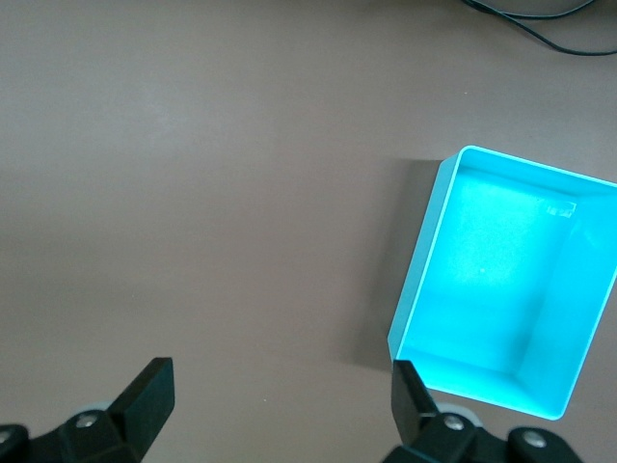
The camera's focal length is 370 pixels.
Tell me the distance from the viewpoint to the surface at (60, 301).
around 603 mm

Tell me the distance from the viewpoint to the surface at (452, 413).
around 108 mm

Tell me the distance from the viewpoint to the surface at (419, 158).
around 563 mm

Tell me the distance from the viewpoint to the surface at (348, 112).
around 558 mm

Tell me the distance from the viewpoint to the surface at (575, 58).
around 541 mm

